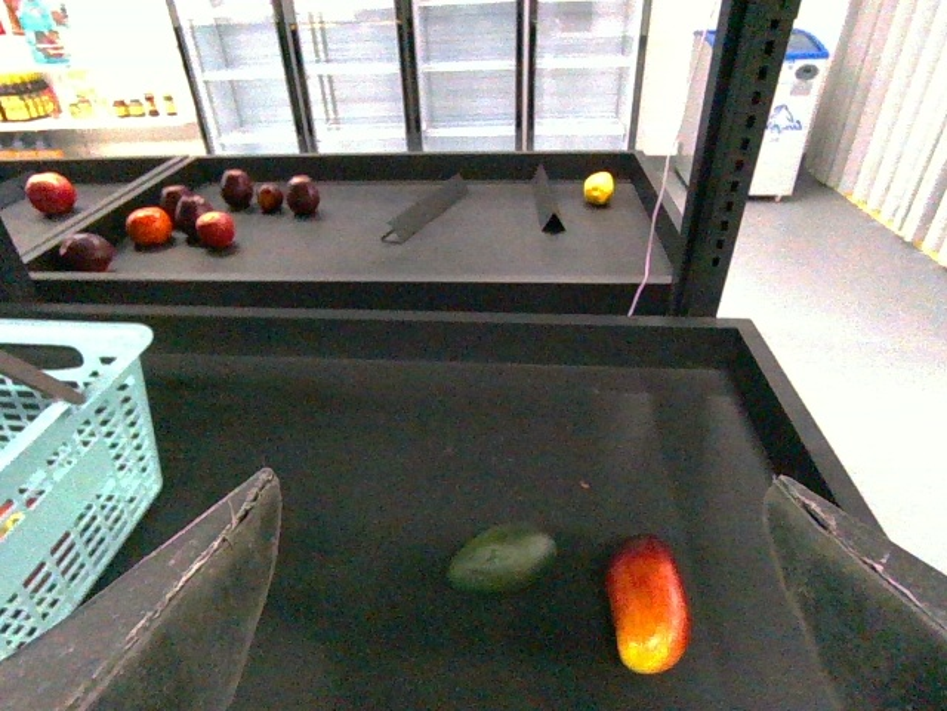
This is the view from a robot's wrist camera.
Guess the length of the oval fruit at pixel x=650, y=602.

approximately 10.3 cm

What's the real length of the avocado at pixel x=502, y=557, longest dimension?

approximately 9.5 cm

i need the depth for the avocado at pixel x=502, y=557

approximately 50.7 cm

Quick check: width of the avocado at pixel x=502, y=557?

approximately 5.4 cm

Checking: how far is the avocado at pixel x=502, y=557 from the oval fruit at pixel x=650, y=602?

approximately 12.5 cm

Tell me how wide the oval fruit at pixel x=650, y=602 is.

approximately 6.2 cm

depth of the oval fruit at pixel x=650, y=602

approximately 45.8 cm

